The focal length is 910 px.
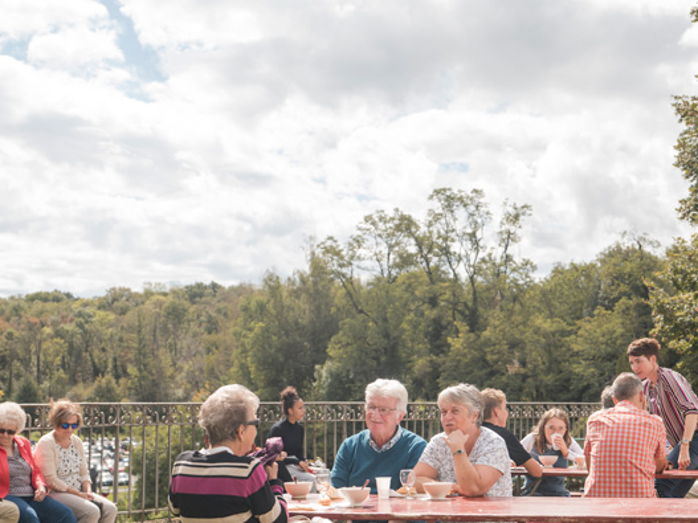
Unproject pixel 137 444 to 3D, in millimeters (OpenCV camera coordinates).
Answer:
(-2148, 1879, 9336)

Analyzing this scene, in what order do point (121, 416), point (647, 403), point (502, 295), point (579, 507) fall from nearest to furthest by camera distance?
point (579, 507), point (647, 403), point (121, 416), point (502, 295)

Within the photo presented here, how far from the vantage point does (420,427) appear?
1177 centimetres

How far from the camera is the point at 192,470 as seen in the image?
3.81m

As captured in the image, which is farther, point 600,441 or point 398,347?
point 398,347

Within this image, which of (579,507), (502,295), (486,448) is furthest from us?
(502,295)

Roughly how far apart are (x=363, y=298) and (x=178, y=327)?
24.8 metres

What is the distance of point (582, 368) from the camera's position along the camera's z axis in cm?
4766

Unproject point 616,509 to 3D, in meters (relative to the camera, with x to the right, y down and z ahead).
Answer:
(1.23, 1.13, 3.98)

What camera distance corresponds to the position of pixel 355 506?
4.43 meters

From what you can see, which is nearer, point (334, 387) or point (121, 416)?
point (121, 416)

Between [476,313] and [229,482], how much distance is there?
51.3 metres

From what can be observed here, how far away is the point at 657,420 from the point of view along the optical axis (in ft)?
16.2

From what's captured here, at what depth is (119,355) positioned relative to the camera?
7725 centimetres

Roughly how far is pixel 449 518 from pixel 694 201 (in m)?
16.7

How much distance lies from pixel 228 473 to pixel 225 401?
339 mm

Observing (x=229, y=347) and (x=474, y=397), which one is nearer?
(x=474, y=397)

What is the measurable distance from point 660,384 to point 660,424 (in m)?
2.15

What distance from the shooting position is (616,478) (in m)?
4.88

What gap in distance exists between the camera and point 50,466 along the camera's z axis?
7682mm

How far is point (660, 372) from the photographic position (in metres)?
7.03

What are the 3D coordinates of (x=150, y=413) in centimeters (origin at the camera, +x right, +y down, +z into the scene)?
(-199, 155, 927)

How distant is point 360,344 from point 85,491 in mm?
50098
